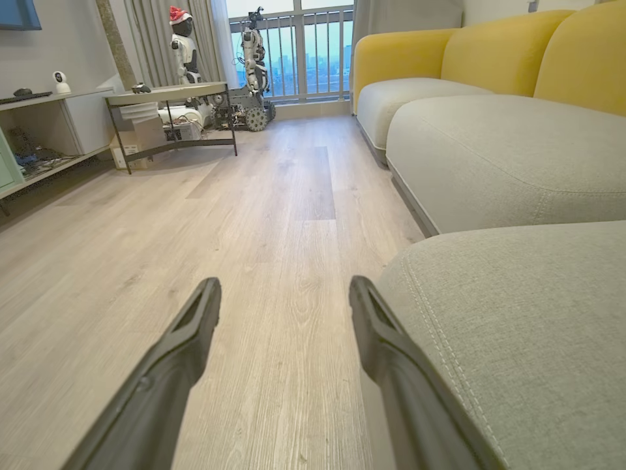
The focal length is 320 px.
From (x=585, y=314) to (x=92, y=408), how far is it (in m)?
0.775

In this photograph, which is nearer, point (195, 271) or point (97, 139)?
point (195, 271)

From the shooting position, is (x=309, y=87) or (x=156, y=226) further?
(x=309, y=87)

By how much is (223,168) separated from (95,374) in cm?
153.5

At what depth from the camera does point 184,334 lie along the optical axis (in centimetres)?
9.1

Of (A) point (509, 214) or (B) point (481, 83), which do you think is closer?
(A) point (509, 214)

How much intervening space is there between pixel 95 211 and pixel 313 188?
1079mm

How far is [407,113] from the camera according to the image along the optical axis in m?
1.345

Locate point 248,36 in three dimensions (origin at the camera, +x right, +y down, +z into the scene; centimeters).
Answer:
(-57.0, -176.6, 285.5)

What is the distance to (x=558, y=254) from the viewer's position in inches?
13.77

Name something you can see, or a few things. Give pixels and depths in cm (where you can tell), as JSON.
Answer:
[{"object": "metal side table", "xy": [173, 105]}, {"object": "seat", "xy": [557, 327], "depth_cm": 26.3}]

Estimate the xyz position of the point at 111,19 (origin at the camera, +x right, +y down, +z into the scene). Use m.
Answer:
(-1.520, -1.634, 2.311)

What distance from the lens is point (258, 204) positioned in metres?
1.453

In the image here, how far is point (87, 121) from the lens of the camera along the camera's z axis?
1.852 m

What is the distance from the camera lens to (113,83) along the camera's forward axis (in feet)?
8.297

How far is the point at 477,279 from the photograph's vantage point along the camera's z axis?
1.106ft

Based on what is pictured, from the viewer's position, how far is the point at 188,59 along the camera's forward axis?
2.909 m

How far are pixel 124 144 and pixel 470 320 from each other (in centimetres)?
228.3
